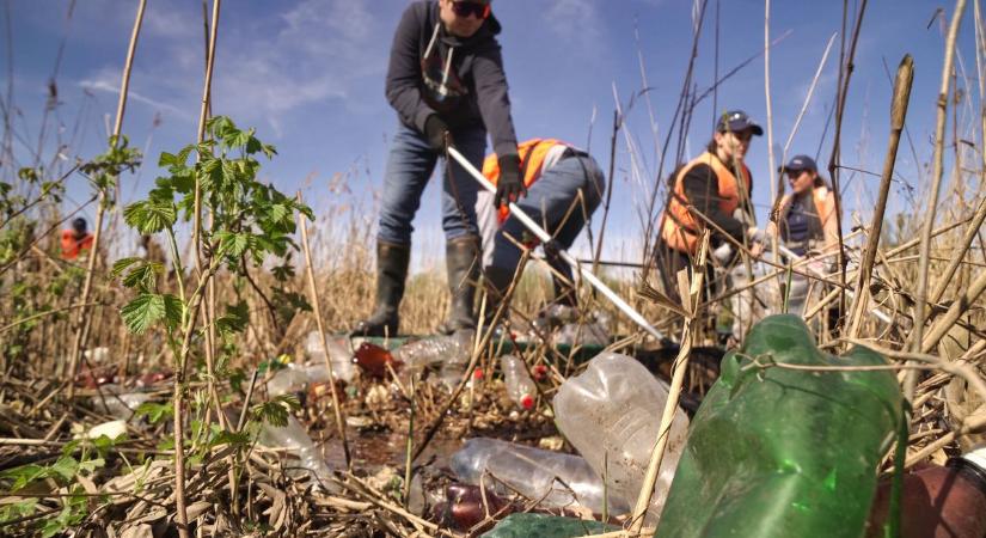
From the camera, how far is the blue trousers at 416,177? Answer in feet. Answer in JSON.
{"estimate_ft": 8.5}
Given the crushed plastic bottle at 532,474 and the spot at pixel 758,438, return the one closer to the camera. Answer in JSON.
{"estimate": "spot at pixel 758,438"}
Estimate the distance between the camera and the spot at pixel 759,450. Answer in feet. Answer in JSON.
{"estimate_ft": 2.3}
